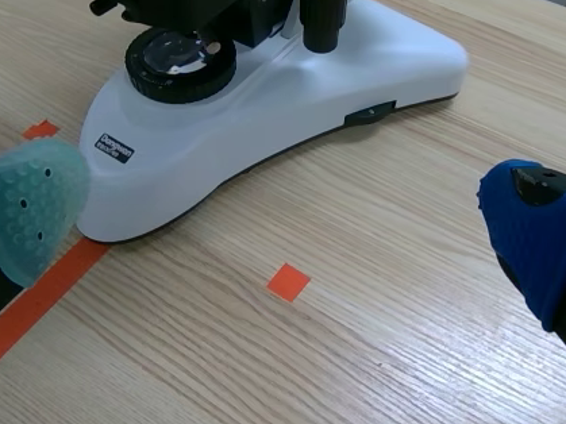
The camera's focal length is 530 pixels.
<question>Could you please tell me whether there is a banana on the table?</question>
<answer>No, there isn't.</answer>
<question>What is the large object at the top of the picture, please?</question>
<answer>A microscope.</answer>
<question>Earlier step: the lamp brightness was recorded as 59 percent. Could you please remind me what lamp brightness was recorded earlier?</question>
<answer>The lamp brightness was recorded as 59 percent.</answer>
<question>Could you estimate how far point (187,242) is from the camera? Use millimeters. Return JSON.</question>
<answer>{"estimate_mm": 339}</answer>
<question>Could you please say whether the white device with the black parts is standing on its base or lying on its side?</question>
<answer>Standing on its base.</answer>
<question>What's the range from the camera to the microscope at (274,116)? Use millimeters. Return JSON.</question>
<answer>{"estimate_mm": 332}</answer>
